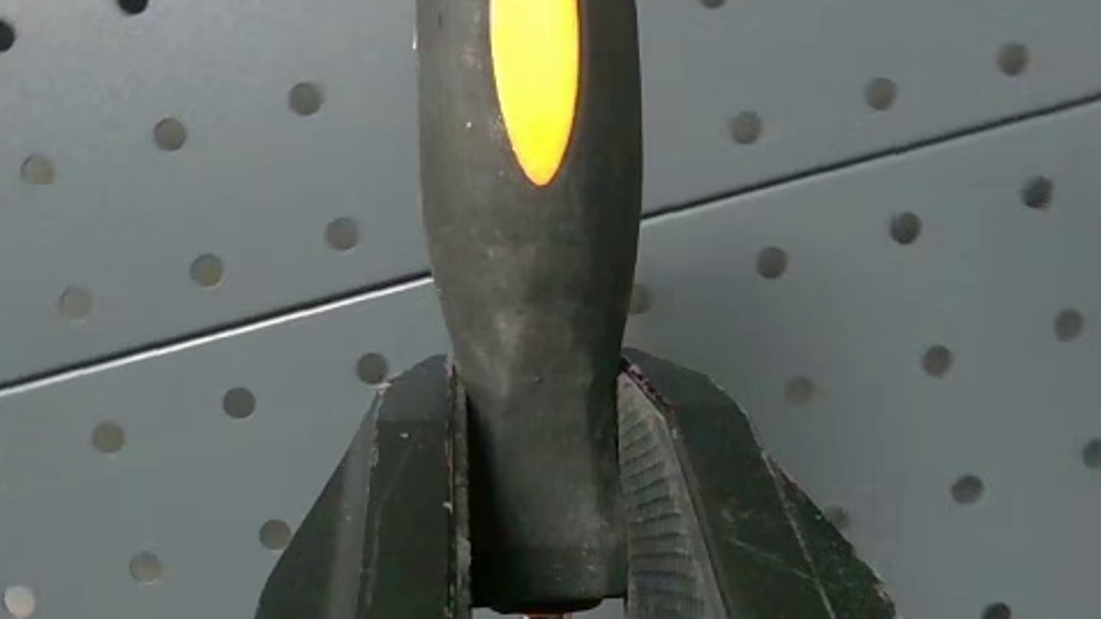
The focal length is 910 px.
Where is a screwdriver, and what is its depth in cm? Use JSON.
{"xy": [527, 5], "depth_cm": 8.9}
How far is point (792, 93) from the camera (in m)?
0.204
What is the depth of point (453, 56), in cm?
9.1
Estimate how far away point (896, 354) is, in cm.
20.7
